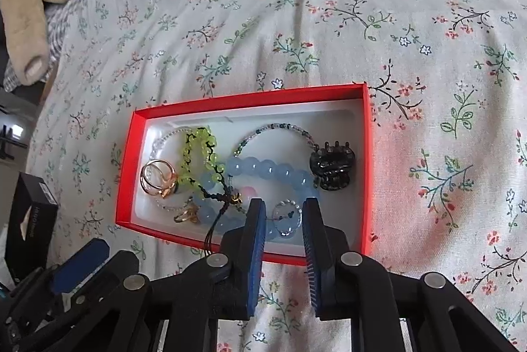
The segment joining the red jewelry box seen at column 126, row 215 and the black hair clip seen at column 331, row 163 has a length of 16.3 centimetres.
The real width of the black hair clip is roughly 2.3 centimetres.
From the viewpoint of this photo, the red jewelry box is 18.4 centimetres away.
